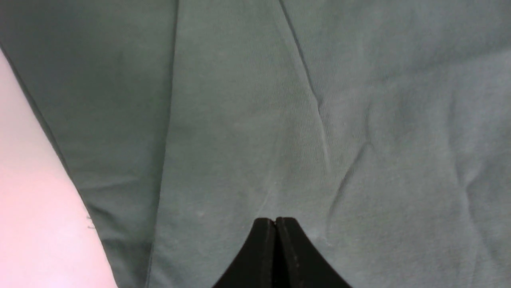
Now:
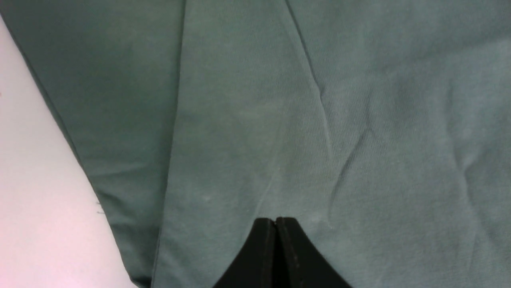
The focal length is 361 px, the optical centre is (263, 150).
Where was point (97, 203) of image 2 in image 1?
[88, 217]
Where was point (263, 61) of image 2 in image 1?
[259, 70]
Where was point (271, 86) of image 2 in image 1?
[267, 97]
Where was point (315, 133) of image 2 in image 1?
[313, 146]
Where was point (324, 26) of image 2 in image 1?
[322, 34]
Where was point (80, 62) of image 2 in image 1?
[69, 70]
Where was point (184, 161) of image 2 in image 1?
[177, 174]
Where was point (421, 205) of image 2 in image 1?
[421, 222]
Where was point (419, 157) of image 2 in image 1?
[420, 172]
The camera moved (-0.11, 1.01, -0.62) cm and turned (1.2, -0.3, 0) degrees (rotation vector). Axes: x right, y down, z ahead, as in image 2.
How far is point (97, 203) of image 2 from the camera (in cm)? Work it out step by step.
In image 1: (88, 217)
Lens distortion: small
Without the rotation = (88, 217) rotated by (-1.2, 0.3, 0) degrees = (90, 225)
Disparity in y = 225 - 203 = 22 px
Pixels from centre = 225 - 150 = 75 px
Depth = (focal length × move down - pixels from centre × move ahead) / disparity = (361 × 1.01 - 75 × (-0.62)) / 22 = (364.61 - (-46.5)) / 22 = 411.11 / 22 = 18.7 cm
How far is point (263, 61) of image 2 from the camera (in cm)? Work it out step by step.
In image 1: (259, 70)
Lens distortion: small
Without the rotation = (259, 70) rotated by (-1.2, 0.3, 0) degrees = (261, 78)
Disparity in y = 78 - 61 = 17 px
Pixels from centre = 78 - 150 = -72 px
Depth = (focal length × move down - pixels from centre × move ahead) / disparity = (361 × 1.01 - (-72) × (-0.62)) / 17 = (364.61 - 44.64) / 17 = 319.97 / 17 = 18.8 cm
